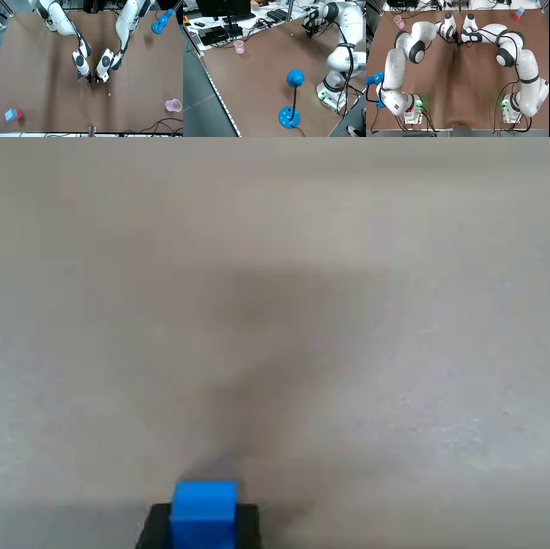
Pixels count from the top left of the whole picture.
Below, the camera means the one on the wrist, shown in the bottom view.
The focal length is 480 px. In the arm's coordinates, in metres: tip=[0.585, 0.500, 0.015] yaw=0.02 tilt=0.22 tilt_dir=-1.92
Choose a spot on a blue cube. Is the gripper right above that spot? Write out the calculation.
Blue cube: pixel (205, 534)
Spot straight below the gripper: (207, 524)
Error right in the picture ≈ 0.002 m
Error up in the picture ≈ 0.013 m (measured parallel to the ground, though from here the point appears below the landing spot)
Picture right, in the arm's axes = (cos(yaw), sin(yaw)) = (cos(0.02), sin(0.02)) = (1.000, 0.020)
Picture up, in the arm's axes = (-sin(yaw), cos(yaw)) = (-0.020, 1.000)
Move = error right · picture right + error up · picture up = 0.002 · (1.000, 0.020) + 0.013 · (-0.020, 1.000) = (0.002, 0.013) m
New position = tip + move = (0.585, 0.500) + (0.002, 0.013) = (0.587, 0.513) m
Length of the move = √(0.002² + 0.013²) = 0.013 m
Lined up (within 0.02 m)? 0.013 < 0.02, so yes
